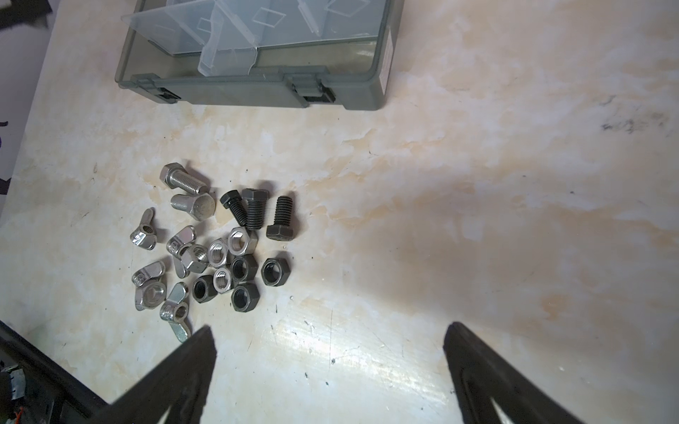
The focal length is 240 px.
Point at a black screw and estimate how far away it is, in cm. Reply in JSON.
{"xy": [255, 196], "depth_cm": 20.3}
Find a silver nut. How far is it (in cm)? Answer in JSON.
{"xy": [244, 239], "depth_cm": 22.4}
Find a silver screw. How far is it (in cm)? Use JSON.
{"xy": [196, 205], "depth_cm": 24.0}
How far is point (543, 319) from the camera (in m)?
0.137
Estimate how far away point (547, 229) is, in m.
0.142
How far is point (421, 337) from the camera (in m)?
0.159
